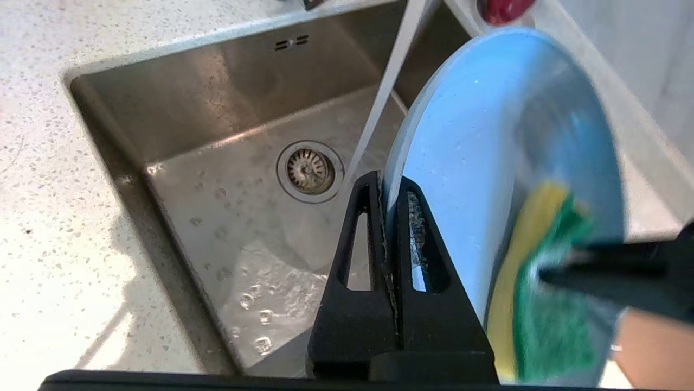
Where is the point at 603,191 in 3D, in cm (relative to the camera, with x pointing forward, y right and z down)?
(20.0, 14.9, -0.4)

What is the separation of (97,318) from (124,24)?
11.97 inches

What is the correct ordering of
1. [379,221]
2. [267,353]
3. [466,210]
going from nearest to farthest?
[379,221]
[466,210]
[267,353]

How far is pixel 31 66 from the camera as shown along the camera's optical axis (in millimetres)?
329

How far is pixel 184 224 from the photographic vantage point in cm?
49.5

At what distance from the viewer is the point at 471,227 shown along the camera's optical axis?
6.76 inches

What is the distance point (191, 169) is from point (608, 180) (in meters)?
0.500

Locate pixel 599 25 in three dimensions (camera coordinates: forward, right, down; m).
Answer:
(0.499, 0.365, -0.248)

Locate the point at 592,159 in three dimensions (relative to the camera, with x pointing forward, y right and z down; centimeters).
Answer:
(19.8, 14.1, -2.2)

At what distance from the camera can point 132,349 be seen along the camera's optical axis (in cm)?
26.8

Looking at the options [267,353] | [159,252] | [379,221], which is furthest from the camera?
[267,353]

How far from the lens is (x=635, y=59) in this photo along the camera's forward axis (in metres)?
0.483

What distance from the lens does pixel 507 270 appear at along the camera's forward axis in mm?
183

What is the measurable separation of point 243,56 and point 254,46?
0.058 ft

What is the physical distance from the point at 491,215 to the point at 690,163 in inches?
20.44

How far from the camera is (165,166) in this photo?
508 millimetres

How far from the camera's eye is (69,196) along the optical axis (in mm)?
296

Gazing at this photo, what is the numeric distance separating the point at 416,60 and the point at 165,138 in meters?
0.408

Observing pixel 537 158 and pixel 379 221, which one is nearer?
pixel 379 221

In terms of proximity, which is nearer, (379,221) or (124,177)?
(379,221)

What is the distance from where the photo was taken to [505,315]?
179 millimetres

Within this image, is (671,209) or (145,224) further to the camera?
(671,209)

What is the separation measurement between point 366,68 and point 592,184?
0.458m
